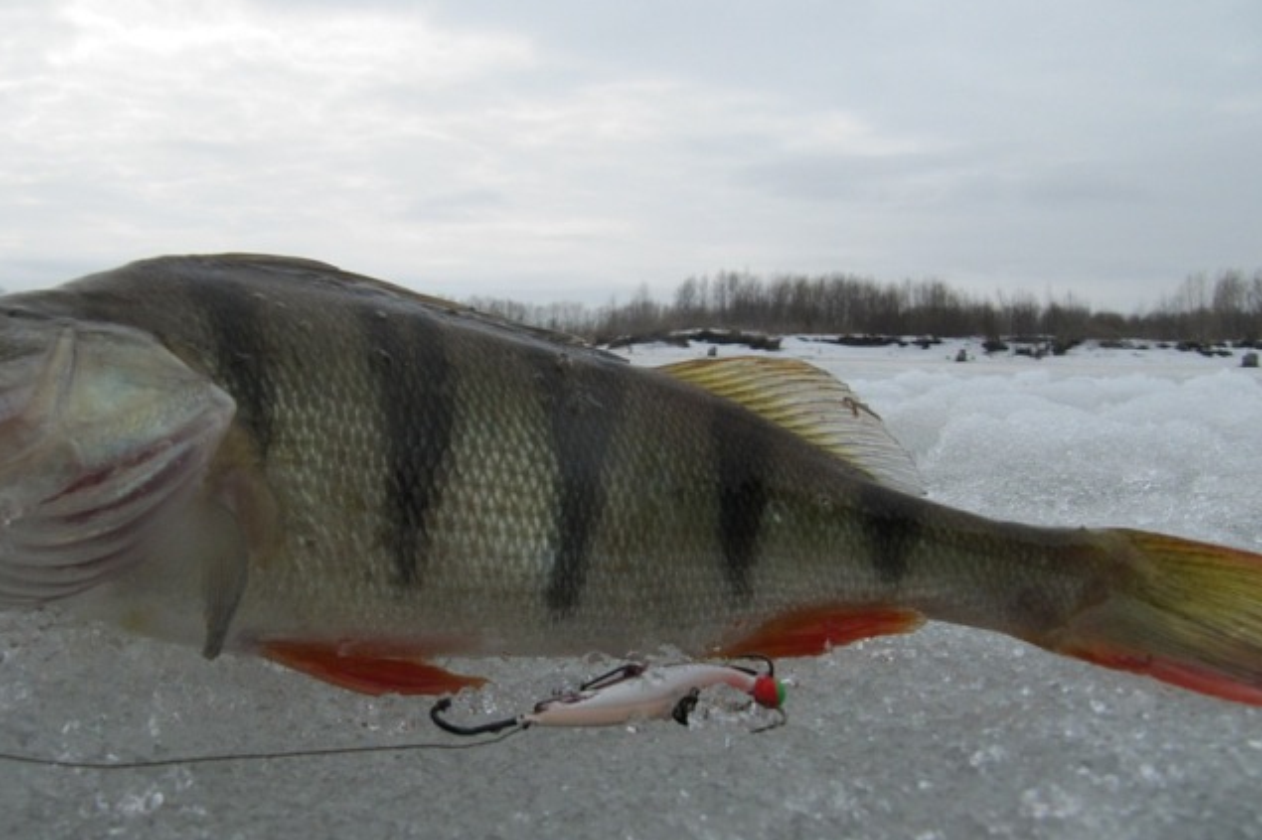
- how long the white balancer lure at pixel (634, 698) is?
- 6.3 centimetres.
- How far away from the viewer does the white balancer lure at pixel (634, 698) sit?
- 24.3 centimetres.
